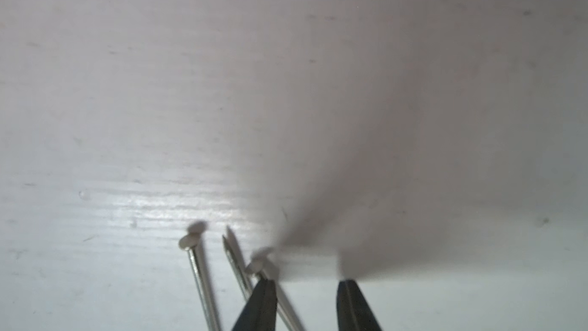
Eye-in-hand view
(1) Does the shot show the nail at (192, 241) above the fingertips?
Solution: Yes.
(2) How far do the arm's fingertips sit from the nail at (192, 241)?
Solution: 1.7 inches.
